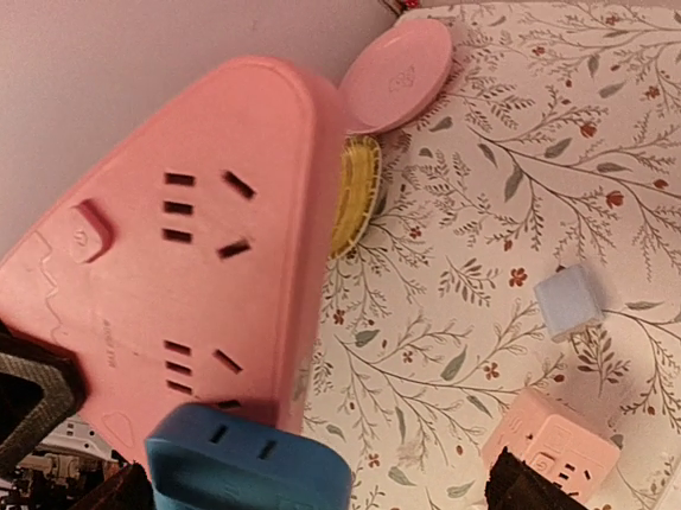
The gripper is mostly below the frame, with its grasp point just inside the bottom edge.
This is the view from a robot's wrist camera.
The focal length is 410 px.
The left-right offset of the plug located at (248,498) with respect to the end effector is 1.7 cm left.
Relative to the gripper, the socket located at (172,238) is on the left.
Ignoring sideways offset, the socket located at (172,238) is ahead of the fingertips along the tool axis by 2.0 cm.
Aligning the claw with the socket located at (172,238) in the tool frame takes 3.3 cm left and 5.9 cm up.
